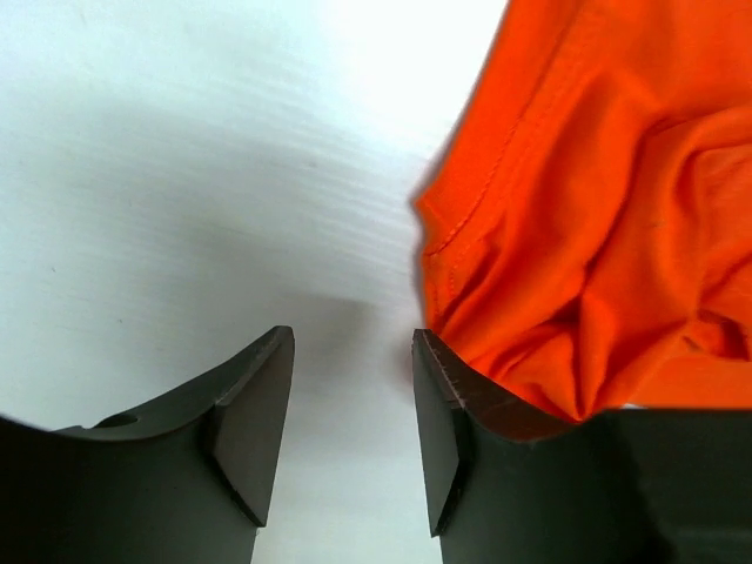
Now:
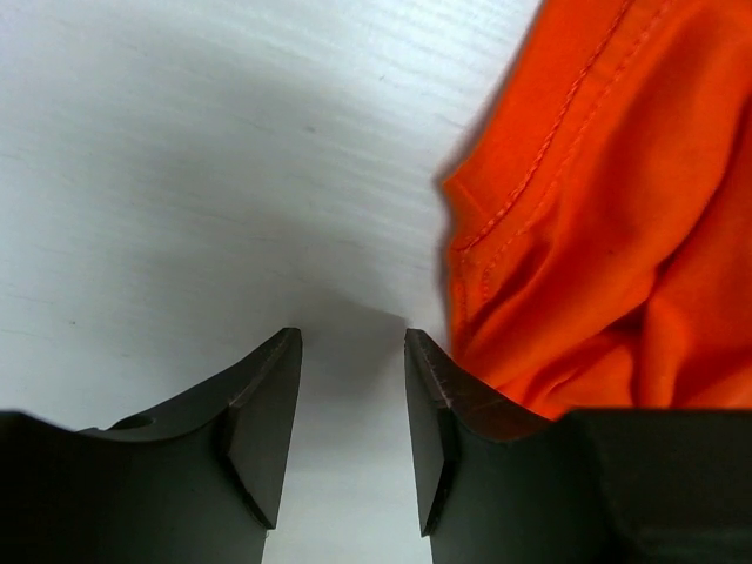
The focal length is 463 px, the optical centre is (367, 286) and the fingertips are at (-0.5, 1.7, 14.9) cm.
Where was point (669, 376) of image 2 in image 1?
[601, 354]
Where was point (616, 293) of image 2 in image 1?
[553, 287]
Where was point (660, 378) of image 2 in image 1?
[595, 356]
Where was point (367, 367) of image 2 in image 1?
[355, 360]
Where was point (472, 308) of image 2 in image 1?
[442, 303]
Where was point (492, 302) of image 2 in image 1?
[458, 297]
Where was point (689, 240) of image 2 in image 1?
[606, 244]
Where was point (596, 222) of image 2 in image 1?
[534, 231]
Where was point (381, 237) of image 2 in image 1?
[367, 248]
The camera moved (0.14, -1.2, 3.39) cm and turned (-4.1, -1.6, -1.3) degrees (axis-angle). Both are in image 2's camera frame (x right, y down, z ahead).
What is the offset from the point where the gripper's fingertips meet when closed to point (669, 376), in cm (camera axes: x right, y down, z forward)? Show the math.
Match in image 1: (601, 354)
Lens distortion: small
With the camera's turn undone = (601, 354) rotated by (4.1, 1.6, 1.3) degrees = (614, 327)
Disparity in x = 614 - 669 = -55 px
Pixels from centre = 614 - 367 = 247 px
Depth = (focal length * move right - pixels from centre * move ahead) / disparity = (463 * 0.14 - 247 * 3.39) / (-55) = (64.82 - 837.33) / (-55) = -772.51 / (-55) = 14.0 cm
Right of the camera ~ 9.3 cm
Down from the camera ~ 2.8 cm
From the fingertips = (right, down, depth) - fingertips = (9.3, 2.8, 14.0) - (-0.5, 1.7, 14.9) = (9.8, 1.1, -0.9) cm
Would closing now pinch that exact spot? no
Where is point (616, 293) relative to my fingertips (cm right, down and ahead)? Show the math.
Match in image 1: (553, 287)
Lens distortion: small
With the camera's turn undone = (553, 287) rotated by (4.1, 1.6, 1.3) degrees = (569, 258)
Disparity in x = 569 - 616 = -47 px
Pixels from centre = 569 - 367 = 202 px
Depth = (focal length * move right - pixels from centre * move ahead) / disparity = (463 * 0.14 - 202 * 3.39) / (-47) = (64.82 - 684.78) / (-47) = -619.96 / (-47) = 13.2 cm
Right of the camera = (x - centre x) * depth / focal length = (616 - 367) * 13.2 / 463 = 7.1 cm
Down from the camera = (y - centre y) * depth / focal length = (293 - 286) * 13.2 / 463 = 0.2 cm
From the fingertips = (right, down, depth) - fingertips = (7.1, 0.2, 13.2) - (-0.5, 1.7, 14.9) = (7.6, -1.5, -1.7) cm
Would closing now pinch that exact spot? no
